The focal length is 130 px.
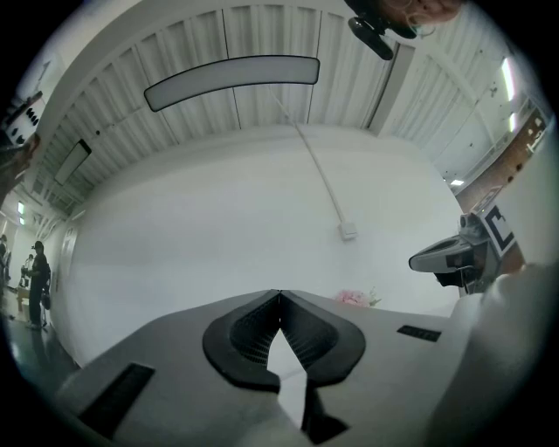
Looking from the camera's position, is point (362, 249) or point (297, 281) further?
point (362, 249)

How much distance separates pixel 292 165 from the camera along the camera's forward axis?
0.90 meters

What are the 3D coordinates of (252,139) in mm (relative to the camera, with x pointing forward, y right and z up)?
(1064, -241, 768)

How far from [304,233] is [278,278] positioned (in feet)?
0.86

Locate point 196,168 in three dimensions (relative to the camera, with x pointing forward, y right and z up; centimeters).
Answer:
(91.3, -66.1, 44.1)

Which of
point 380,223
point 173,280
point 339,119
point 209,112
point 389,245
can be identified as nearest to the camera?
point 173,280

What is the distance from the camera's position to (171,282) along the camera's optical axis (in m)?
0.56

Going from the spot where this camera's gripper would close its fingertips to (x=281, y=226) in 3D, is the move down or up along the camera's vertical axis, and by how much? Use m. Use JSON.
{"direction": "up", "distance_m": 0.039}

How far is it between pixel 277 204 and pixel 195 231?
0.51 meters

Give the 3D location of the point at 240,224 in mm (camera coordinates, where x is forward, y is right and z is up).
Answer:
(707, -213, -5)

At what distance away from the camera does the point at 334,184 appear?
2.726 ft

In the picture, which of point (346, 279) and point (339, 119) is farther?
point (339, 119)

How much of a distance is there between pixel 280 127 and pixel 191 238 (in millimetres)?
1267

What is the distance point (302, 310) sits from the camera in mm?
75

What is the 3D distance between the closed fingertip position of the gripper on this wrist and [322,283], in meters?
0.56

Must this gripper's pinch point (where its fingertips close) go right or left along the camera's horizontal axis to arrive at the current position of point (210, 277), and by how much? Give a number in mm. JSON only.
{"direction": "left", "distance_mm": 349}

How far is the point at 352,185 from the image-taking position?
83.4 cm

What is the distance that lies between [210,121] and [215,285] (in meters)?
1.45

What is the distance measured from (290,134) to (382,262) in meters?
1.26

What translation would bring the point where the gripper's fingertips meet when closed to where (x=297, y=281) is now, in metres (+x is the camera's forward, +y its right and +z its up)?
(0.475, 0.075, -0.217)

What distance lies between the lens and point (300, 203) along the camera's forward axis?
76.3 centimetres

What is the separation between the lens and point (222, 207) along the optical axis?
75.4 centimetres

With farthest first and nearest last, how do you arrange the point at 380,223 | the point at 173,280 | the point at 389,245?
1. the point at 380,223
2. the point at 389,245
3. the point at 173,280

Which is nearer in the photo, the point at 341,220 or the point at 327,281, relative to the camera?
the point at 327,281

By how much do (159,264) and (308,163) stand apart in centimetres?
119.3

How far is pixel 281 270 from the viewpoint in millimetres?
607

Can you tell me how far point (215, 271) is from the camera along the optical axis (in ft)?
1.97
